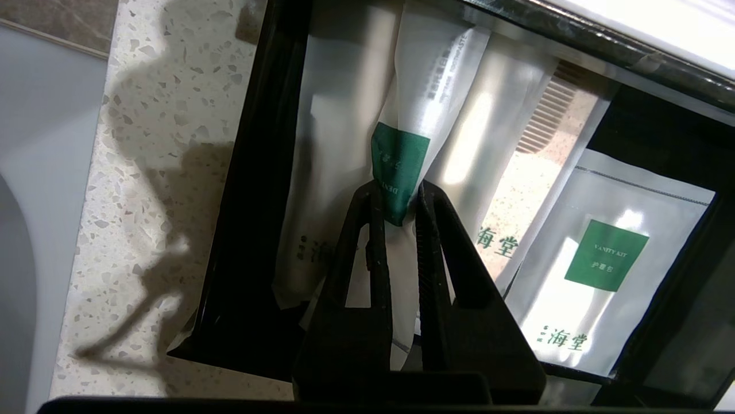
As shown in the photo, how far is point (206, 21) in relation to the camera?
0.473ft

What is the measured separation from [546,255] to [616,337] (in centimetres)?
6.1

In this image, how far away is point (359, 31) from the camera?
0.409 feet

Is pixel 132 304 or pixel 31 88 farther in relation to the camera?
pixel 31 88

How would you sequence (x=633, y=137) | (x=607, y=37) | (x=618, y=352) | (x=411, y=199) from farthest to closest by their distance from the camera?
1. (x=618, y=352)
2. (x=633, y=137)
3. (x=411, y=199)
4. (x=607, y=37)

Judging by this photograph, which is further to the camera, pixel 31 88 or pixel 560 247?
pixel 31 88

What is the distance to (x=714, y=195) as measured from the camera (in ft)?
0.524

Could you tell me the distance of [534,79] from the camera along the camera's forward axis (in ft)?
0.443

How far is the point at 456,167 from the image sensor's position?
0.468 ft

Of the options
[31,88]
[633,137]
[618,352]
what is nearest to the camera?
[633,137]

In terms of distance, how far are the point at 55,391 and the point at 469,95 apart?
0.229 m

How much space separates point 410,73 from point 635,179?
0.111 metres

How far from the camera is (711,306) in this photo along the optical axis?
0.162 m

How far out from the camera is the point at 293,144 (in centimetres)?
13.7

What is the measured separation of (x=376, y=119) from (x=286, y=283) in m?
0.071

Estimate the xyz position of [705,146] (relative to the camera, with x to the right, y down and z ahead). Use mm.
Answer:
(142, -27, 155)

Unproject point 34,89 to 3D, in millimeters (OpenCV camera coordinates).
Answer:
(-309, -113, 344)

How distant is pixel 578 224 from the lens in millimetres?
157

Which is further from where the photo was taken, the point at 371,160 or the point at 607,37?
the point at 371,160

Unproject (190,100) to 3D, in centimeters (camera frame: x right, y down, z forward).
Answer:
(-7.2, -4.5, 15.1)

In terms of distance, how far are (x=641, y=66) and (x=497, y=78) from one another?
4.3 cm

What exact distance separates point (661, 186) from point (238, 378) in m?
0.213

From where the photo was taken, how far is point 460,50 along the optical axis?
0.364ft
